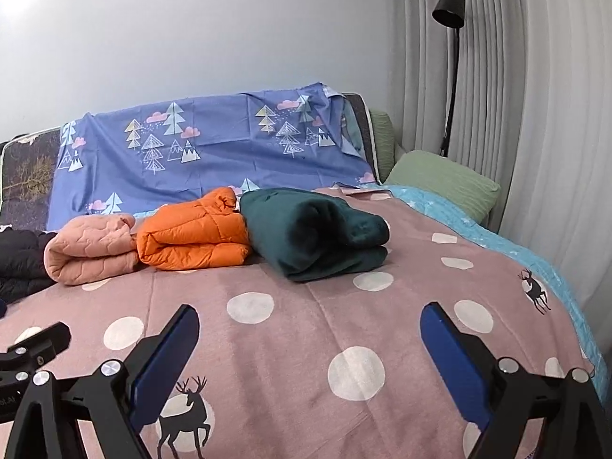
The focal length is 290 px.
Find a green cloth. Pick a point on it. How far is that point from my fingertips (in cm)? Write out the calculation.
Where the fingertips would meet: pixel (316, 305), depth ≈ 12.9 cm
Green cloth: pixel (309, 235), depth ≈ 39.3 cm
Ahead = object depth - fingertip depth = 39.3 - 12.9 = 26.4 cm
Right of the fingertips ≈ -0.7 cm
Down from the fingertips ≈ -2.2 cm
Distance = √(ahead² + right² + down²) = √(26.4² + (-0.7)² + (-2.2)²) = 26.5 cm
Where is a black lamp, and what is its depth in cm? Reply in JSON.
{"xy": [447, 12], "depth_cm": 74.6}
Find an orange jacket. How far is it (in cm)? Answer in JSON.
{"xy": [202, 233], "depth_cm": 45.6}
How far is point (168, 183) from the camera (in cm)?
103.8
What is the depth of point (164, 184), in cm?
103.2
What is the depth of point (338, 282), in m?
0.411
